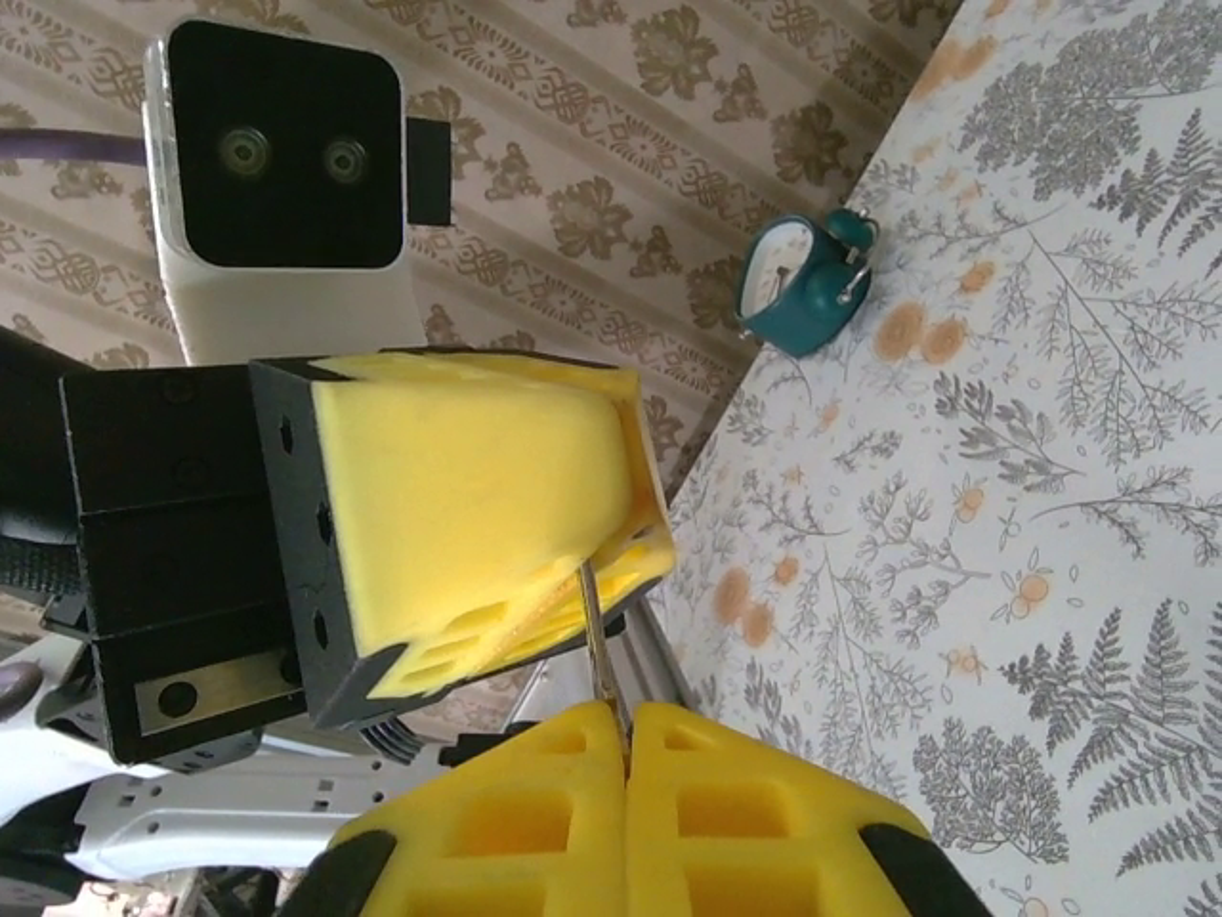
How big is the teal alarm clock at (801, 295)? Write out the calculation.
Real span ≈ 8.9 cm
Opposite edges: (788, 354), (818, 226)
Span in the image = sqrt((818 - 788)^2 + (354 - 226)^2) = 131 px
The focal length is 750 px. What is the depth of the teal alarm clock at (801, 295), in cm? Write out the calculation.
Distance = focal length * real span / span in the image = 750 * 8.9 / 131 = 51.0 cm
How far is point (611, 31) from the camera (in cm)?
56.5
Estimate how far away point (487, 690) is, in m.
0.765
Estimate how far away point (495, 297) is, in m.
0.621
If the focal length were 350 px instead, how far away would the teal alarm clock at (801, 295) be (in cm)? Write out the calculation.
Distance = focal length * real span / span in the image = 350 * 8.9 / 131 = 23.8 cm
